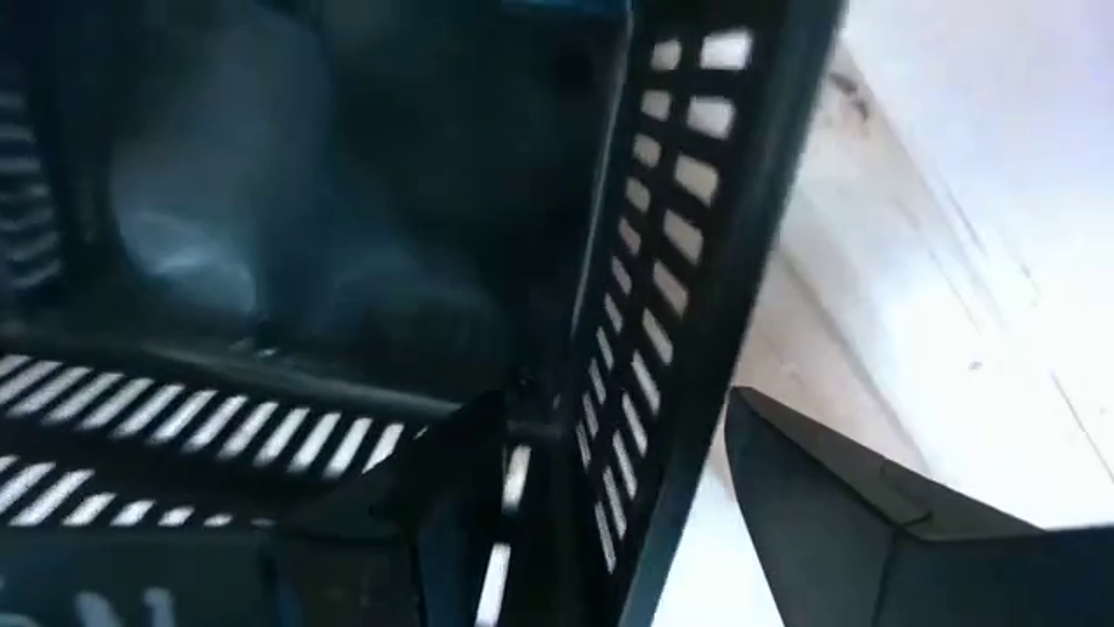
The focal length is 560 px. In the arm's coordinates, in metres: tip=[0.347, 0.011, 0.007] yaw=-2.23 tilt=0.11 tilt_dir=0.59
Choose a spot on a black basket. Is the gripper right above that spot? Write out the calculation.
Black basket: pixel (335, 284)
Going straight down, the gripper lands at: (621, 377)
Gap right in the picture ~ -0.062 m
Gap up in the picture ~ 0.020 m
Picture right, in the arm's axes = (cos(yaw), sin(yaw)) = (cos(-2.23), sin(-2.23)) = (-0.612, -0.790)
Picture up, in the arm's axes = (-sin(yaw), cos(yaw)) = (0.790, -0.612)
Move = gap right * picture right + gap up * picture up = -0.062 * (-0.612, -0.790) + 0.020 * (0.790, -0.612) = (0.054, 0.037) m
New position = tip + move = (0.347, 0.011) + (0.054, 0.037) = (0.401, 0.048) m
Length of the move = sqrt(0.054**2 + 0.037**2) = 0.065 m
Lined up (within 0.02 m)? 0.065 >= 0.02, so no
